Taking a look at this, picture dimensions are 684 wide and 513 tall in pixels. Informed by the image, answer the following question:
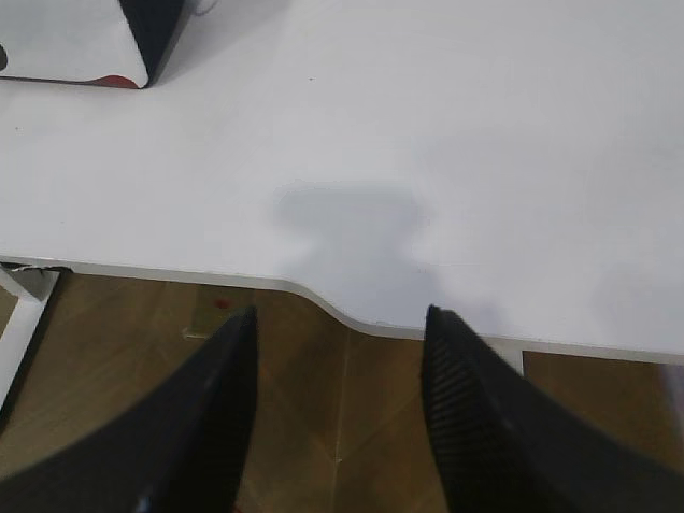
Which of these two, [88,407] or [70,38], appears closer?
[70,38]

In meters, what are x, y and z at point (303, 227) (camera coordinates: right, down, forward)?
(-0.026, -0.020, 0.355)

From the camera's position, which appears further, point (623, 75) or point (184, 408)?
point (623, 75)

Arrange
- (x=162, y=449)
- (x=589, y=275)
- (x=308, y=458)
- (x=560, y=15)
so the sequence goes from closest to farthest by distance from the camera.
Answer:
(x=162, y=449) → (x=589, y=275) → (x=560, y=15) → (x=308, y=458)

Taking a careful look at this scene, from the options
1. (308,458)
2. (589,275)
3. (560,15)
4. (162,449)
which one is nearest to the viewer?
(162,449)

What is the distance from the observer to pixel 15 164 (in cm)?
39.0

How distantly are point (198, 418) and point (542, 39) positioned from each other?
455 millimetres

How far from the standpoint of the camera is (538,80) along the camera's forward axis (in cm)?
41.4

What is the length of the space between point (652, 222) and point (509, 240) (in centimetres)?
9.6

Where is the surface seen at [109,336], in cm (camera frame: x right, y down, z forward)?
(-49.9, 17.0, 115.0)

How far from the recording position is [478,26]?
17.65 inches

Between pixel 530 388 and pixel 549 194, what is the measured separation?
0.994ft

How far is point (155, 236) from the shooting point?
356 mm

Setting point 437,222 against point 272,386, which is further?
point 272,386

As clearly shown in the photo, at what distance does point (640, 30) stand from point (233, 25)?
347mm

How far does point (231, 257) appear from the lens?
1.135 feet

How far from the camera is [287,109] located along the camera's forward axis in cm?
40.8

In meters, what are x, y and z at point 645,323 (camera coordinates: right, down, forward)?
(0.179, 0.039, 0.315)

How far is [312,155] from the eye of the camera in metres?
0.385

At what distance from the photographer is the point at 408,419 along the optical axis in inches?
41.03

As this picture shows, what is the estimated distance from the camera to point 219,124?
0.403m

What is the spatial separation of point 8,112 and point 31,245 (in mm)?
134

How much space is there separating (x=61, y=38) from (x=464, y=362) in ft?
1.330
